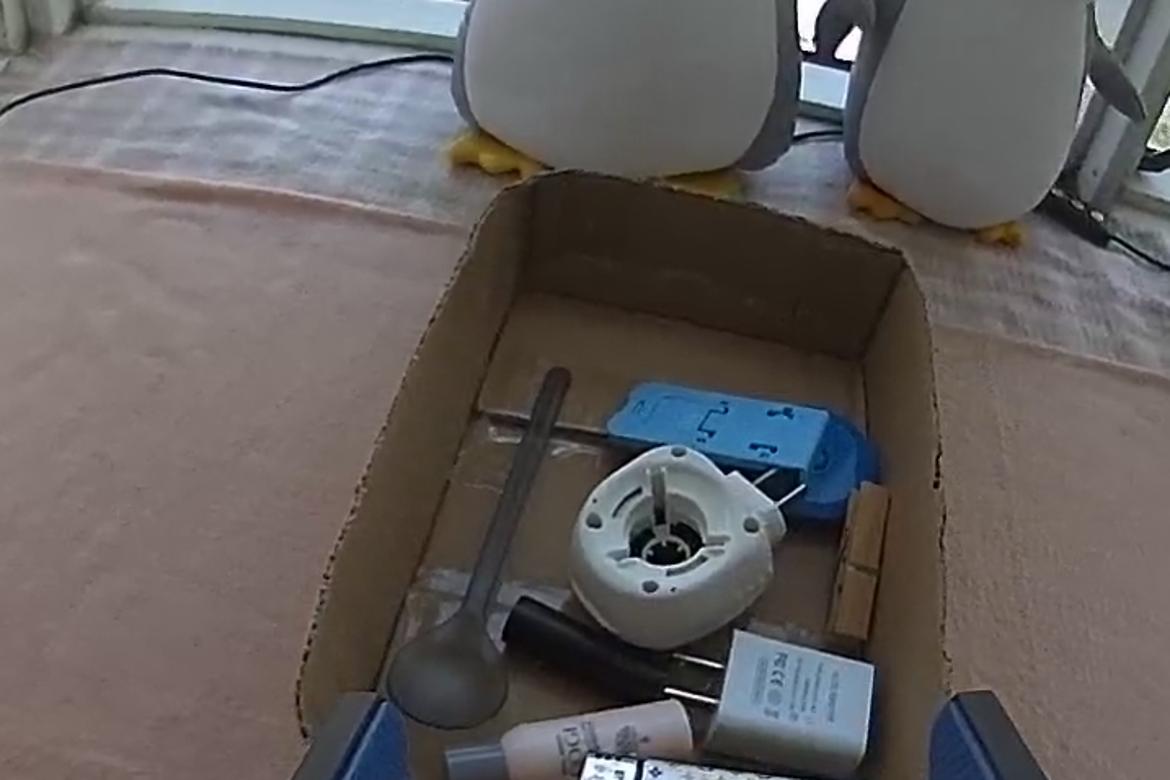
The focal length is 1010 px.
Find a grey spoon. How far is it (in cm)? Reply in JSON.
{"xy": [480, 578], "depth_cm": 32.1}
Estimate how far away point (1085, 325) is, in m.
0.498
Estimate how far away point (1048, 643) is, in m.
0.355
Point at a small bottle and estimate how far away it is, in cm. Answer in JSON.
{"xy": [575, 749], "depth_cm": 27.2}
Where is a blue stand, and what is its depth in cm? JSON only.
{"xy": [730, 431], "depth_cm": 36.2}
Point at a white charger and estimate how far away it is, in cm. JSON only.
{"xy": [795, 704], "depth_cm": 28.9}
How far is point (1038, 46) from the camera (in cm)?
44.8
